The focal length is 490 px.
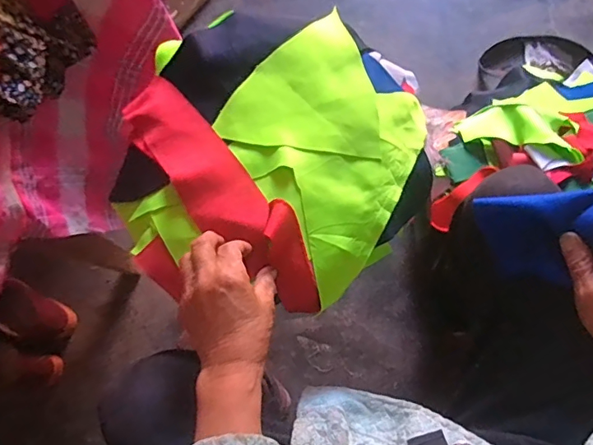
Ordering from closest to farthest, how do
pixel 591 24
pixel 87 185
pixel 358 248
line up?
pixel 358 248 → pixel 87 185 → pixel 591 24

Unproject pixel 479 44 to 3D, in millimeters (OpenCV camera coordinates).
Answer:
(388, -375, 1042)

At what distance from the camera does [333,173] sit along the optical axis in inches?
19.94

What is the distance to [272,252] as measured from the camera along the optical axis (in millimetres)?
488

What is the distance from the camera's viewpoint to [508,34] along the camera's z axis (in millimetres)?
1036

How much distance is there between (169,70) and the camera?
556 mm

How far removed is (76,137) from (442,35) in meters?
0.739

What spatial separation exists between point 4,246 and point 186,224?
0.258 m

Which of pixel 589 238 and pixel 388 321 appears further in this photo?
pixel 388 321

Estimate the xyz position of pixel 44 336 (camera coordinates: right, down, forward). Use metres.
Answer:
(-0.445, 0.205, 0.912)

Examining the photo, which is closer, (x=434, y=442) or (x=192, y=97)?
(x=434, y=442)

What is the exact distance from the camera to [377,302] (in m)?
0.888

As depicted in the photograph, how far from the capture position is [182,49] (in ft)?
1.821

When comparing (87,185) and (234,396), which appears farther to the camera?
(87,185)

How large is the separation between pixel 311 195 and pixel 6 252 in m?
0.382

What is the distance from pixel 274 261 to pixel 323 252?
5.0 centimetres

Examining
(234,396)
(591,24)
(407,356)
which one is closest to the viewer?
(234,396)

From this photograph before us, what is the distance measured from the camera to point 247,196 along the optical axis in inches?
19.68

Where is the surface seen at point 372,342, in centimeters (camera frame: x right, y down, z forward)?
(13.9, 21.9, 87.5)

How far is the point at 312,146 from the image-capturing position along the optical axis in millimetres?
512

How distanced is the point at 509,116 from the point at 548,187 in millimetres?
390

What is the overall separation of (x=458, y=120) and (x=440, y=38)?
0.256 meters

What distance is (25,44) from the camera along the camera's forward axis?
23.40 inches
